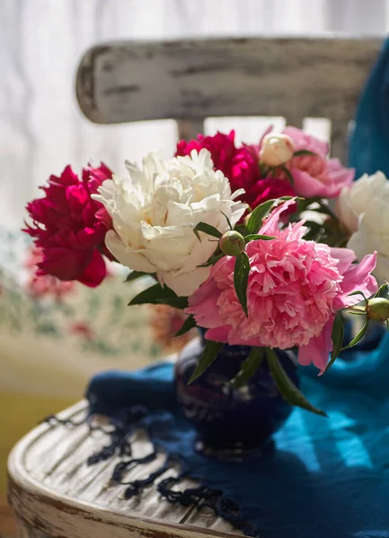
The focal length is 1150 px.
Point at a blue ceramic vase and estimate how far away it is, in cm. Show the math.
Location: (229, 404)
Endpoints: (180, 354), (269, 437)
Apparent span = √((269 − 180)² + (437 − 354)²) = 122 px
Actual span ≈ 13.1 cm
Distance from the camera = focal length × actual span / apparent span = 1150 × 13.1 / 122 = 123.5 cm
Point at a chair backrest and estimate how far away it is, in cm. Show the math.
Location: (227, 82)
Endpoints: (76, 84), (365, 79)
Apparent span = √((365 − 76)² + (84 − 79)²) = 289 px
Actual span ≈ 41.5 cm
Distance from the camera = focal length × actual span / apparent span = 1150 × 41.5 / 289 = 165.1 cm
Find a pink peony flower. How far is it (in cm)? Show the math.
Location: (283, 293)
Endpoints: (188, 313), (373, 268)
Apparent span = √((373 − 188)² + (313 − 268)²) = 190 px
Actual span ≈ 16.6 cm
Distance from the camera = focal length × actual span / apparent span = 1150 × 16.6 / 190 = 100.5 cm
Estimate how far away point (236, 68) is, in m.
1.656
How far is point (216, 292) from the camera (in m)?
1.052
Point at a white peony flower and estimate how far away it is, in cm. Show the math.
Location: (169, 216)
Endpoints: (140, 270), (205, 150)
Apparent span = √((205 − 140)² + (270 − 150)²) = 136 px
Actual span ≈ 12.2 cm
Distance from the camera = focal length × actual span / apparent span = 1150 × 12.2 / 136 = 103.2 cm
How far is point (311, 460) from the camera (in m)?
1.256
